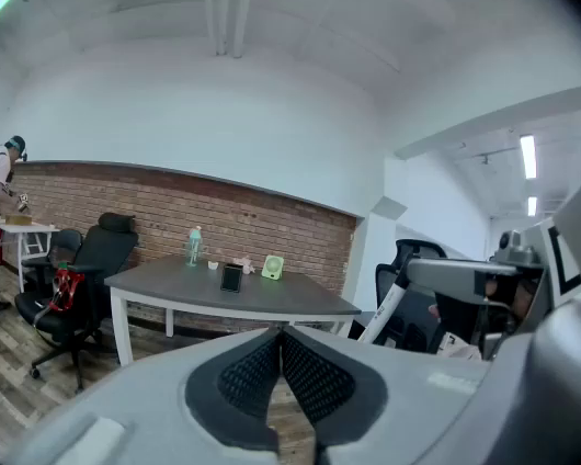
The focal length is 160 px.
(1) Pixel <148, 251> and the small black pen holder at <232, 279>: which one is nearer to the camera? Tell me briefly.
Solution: The small black pen holder at <232, 279>, by the look of it.
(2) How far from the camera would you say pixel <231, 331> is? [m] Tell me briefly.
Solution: That's 1.38 meters.
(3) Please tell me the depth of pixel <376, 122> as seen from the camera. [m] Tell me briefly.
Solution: It's 1.77 meters away.
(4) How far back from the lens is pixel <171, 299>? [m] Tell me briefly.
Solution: Around 0.54 meters.
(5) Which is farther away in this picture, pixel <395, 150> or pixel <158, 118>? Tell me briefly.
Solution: It's pixel <395, 150>.
